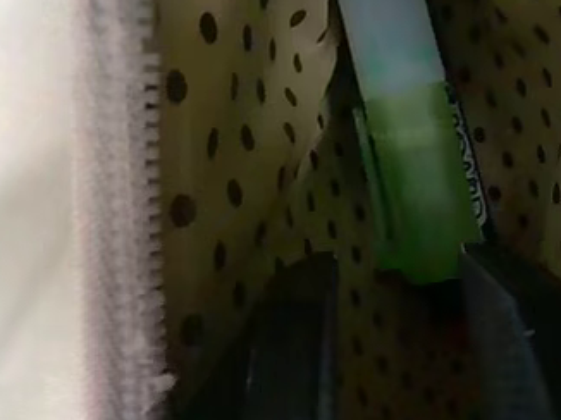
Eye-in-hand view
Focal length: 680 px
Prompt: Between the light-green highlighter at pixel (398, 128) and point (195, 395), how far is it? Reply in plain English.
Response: From point (195, 395) to the light-green highlighter at pixel (398, 128) it is 7.2 cm.

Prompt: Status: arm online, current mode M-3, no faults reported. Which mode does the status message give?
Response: Mode M-3

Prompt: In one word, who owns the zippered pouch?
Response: Unknown

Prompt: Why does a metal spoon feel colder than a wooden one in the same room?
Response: Metal conducts heat away from your hand faster than wood does.

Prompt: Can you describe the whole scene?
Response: The camera looks into a dim, open bag or pouch whose yellowish lining is covered in dark spots. A zipper edge runs down the left side, and a green item with a paler upper part lies inside. Two dark gripper fingers reach in from the bottom.

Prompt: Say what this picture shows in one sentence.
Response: It shows a view into a zippered bag or pouch with a spotted lining, with a green and pale item inside and dark gripper fingers reaching toward it.

